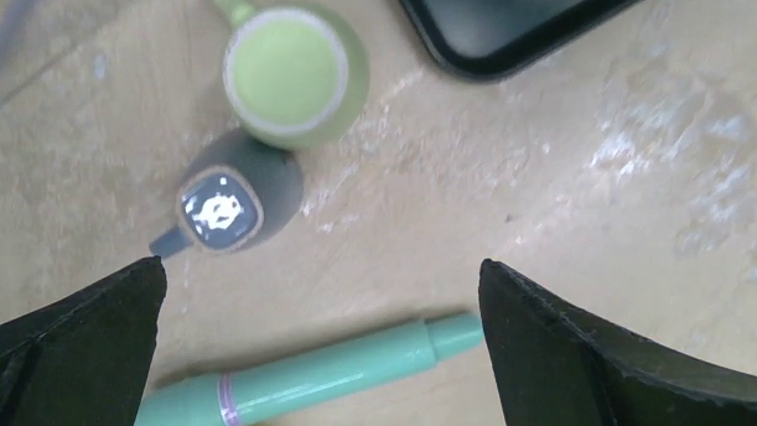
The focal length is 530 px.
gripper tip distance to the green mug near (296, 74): 11.8 cm
